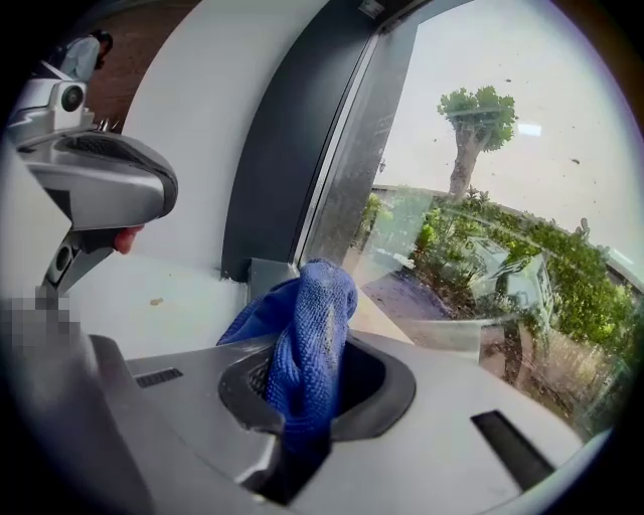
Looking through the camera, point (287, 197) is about 22.2 centimetres away.
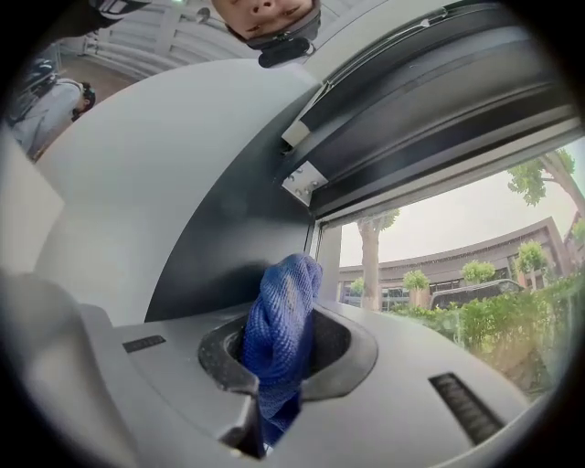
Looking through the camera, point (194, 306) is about 7.5 centimetres away.
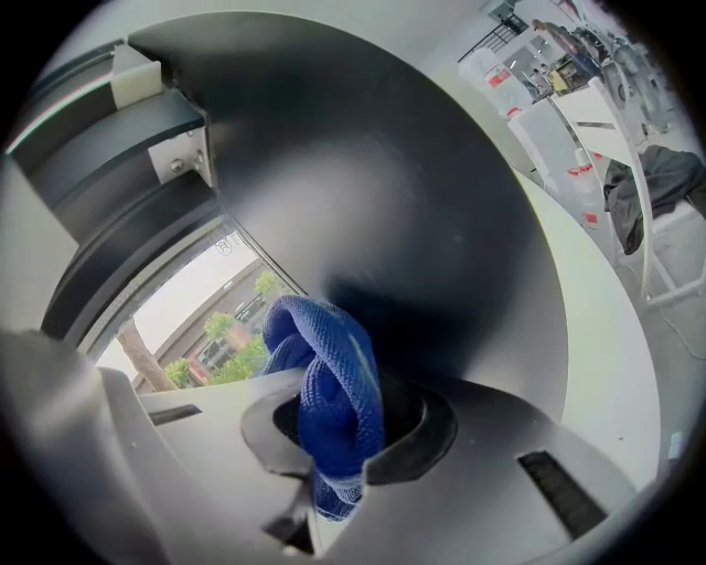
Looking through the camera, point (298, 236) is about 7.4 centimetres away.
